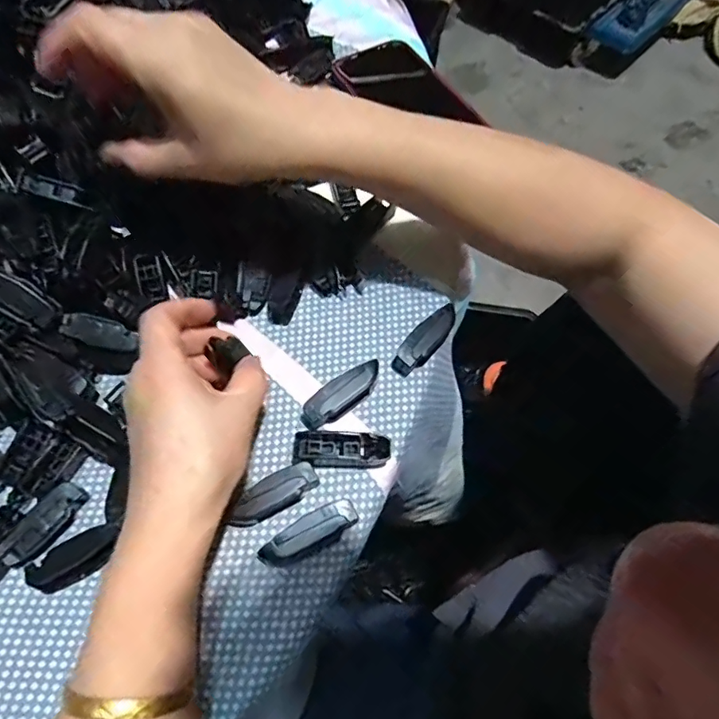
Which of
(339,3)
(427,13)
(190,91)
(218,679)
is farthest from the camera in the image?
(427,13)

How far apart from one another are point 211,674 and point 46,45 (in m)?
0.306

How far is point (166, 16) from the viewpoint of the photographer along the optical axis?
0.233 metres

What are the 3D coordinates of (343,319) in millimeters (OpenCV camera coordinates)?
(-11, -27, 353)

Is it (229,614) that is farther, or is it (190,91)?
(229,614)

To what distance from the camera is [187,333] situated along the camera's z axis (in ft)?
0.985

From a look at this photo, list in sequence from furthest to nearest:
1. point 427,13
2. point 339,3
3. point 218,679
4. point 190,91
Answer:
point 427,13, point 339,3, point 218,679, point 190,91

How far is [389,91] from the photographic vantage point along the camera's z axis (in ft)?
1.447

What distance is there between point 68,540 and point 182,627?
10.6 cm

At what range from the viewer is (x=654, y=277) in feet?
0.946

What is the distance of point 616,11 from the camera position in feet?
5.078

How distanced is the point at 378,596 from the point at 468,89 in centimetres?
150.5

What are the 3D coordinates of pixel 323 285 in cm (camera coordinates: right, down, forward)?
(-2.5, -5.1, 36.0)

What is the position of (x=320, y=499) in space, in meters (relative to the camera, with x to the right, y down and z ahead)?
(-0.022, 0.081, 0.300)

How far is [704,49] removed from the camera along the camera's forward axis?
67.48 inches

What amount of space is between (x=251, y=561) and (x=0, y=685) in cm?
13.5

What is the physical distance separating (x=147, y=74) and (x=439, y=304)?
0.702ft

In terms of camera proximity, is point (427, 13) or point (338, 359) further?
point (427, 13)

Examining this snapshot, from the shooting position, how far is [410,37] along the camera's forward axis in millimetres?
490

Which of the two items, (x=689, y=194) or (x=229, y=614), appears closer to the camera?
(x=229, y=614)

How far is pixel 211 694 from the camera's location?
0.847 ft

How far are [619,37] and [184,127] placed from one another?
6.290 feet

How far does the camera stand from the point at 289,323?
351mm
